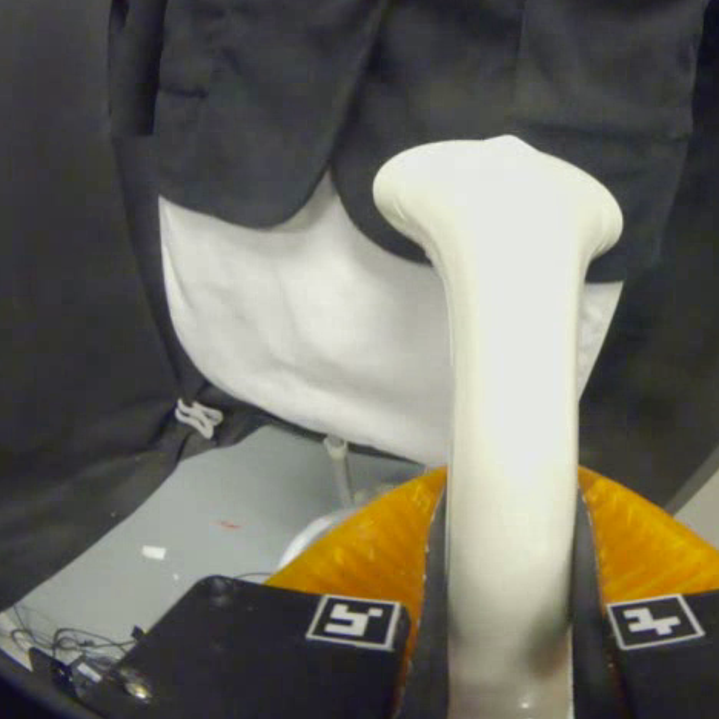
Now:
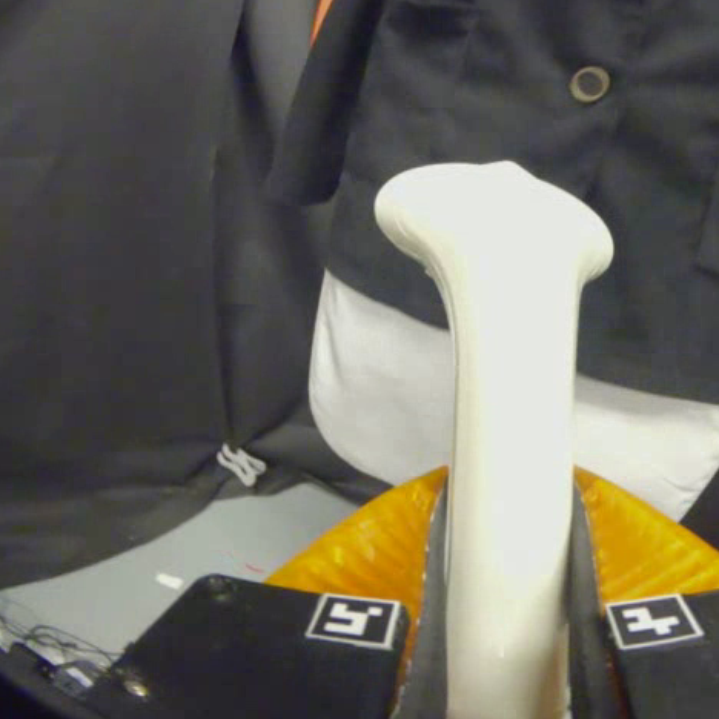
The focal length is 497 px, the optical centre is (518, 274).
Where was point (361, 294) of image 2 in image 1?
[183, 207]
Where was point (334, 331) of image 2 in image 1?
[173, 252]
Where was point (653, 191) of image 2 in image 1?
[451, 43]
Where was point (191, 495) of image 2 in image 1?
[159, 458]
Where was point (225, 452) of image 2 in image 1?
[181, 407]
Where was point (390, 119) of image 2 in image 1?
[189, 30]
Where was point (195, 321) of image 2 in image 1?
[121, 281]
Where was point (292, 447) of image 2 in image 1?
hidden
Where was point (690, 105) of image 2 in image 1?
out of view
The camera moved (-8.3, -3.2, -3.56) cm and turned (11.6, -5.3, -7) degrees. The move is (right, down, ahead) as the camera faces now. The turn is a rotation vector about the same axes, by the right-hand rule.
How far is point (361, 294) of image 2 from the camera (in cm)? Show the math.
In image 1: (183, 207)
Lens distortion: too large to triangulate
Depth ≈ 34.0 cm
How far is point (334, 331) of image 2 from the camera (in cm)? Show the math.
In image 1: (173, 252)
Lens distortion: too large to triangulate
Depth ≈ 36.1 cm
